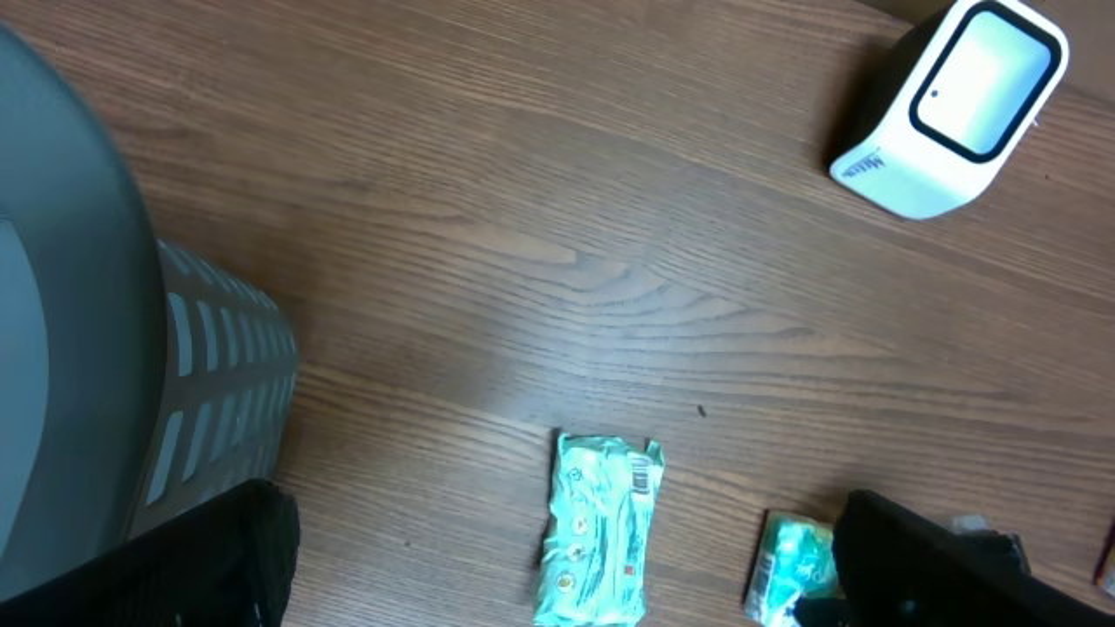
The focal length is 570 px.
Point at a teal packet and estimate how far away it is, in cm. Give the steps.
Pixel: (605, 472)
Edges: (549, 527), (647, 539)
Size in pixels = sqrt((647 - 549)^2 + (539 - 527)^2) = 99 px
True size: about 6.5 cm
Depth = focal length * true size / size in pixels = 570 * 6.5 / 99 = 37.4 cm
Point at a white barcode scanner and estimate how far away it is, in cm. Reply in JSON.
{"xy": [973, 70], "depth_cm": 35.7}
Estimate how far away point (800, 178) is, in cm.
42.5
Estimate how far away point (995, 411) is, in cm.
44.5
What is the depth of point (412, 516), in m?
0.374
